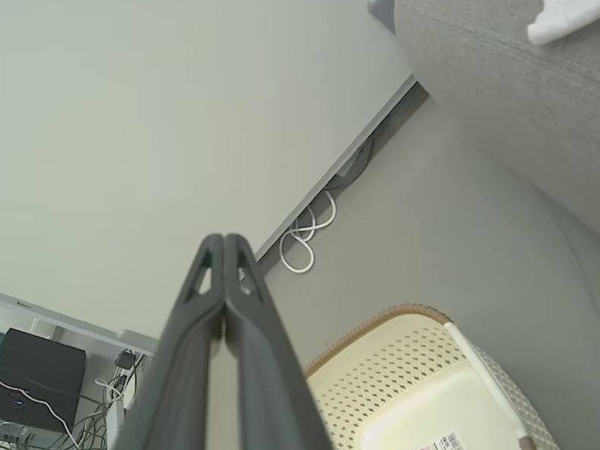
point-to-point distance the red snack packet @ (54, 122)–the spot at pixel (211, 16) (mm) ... can't see any red snack packet
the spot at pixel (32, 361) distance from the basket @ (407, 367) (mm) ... 1985
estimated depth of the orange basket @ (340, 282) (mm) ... not in this picture
